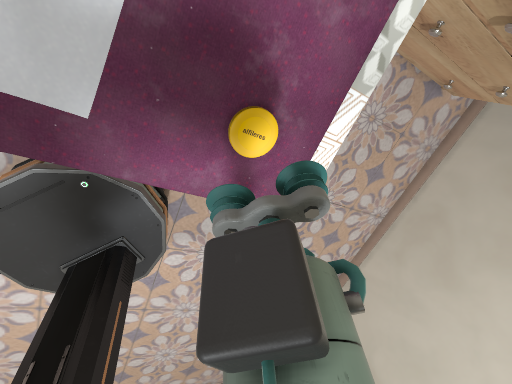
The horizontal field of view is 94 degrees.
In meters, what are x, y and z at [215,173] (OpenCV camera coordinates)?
(-0.046, -0.021, 0.268)

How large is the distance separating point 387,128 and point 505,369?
1.17 metres

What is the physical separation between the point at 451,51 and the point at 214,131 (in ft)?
3.11

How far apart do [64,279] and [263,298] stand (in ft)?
3.29

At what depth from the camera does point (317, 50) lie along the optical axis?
0.23 metres

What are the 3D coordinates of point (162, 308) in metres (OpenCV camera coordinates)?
(-0.580, 0.722, 1.471)

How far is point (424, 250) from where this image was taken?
4.484 feet

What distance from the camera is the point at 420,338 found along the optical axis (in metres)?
1.29

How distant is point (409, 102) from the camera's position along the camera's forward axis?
1.21m

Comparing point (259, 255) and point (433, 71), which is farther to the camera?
point (433, 71)

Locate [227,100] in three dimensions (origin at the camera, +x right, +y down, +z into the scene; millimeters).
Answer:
(-28, -90, 232)

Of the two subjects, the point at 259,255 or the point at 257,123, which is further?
the point at 257,123

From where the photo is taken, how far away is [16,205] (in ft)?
2.31

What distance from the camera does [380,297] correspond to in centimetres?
152.9

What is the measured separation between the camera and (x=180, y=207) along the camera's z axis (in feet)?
3.77

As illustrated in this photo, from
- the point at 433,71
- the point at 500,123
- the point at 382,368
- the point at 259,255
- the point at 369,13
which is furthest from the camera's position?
the point at 382,368

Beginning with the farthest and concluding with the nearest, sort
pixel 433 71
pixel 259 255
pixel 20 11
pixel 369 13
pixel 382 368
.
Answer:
pixel 382 368
pixel 433 71
pixel 369 13
pixel 20 11
pixel 259 255

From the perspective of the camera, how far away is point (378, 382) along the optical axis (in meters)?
1.42

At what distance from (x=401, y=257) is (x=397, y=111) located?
0.88 m

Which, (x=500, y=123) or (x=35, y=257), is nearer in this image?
(x=35, y=257)

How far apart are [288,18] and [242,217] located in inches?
7.46

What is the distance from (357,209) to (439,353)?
2.690 ft

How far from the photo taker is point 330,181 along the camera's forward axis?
1.33 metres
